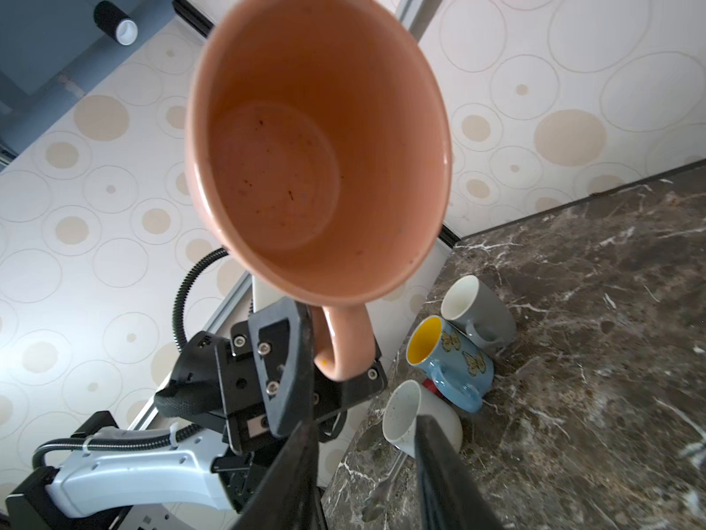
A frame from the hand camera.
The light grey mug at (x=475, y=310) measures 77 millimeters across.
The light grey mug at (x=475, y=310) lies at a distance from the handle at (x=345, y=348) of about 370 millimeters.
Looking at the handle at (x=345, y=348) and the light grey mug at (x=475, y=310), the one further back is the light grey mug.
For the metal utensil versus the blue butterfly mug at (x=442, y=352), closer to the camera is the blue butterfly mug.
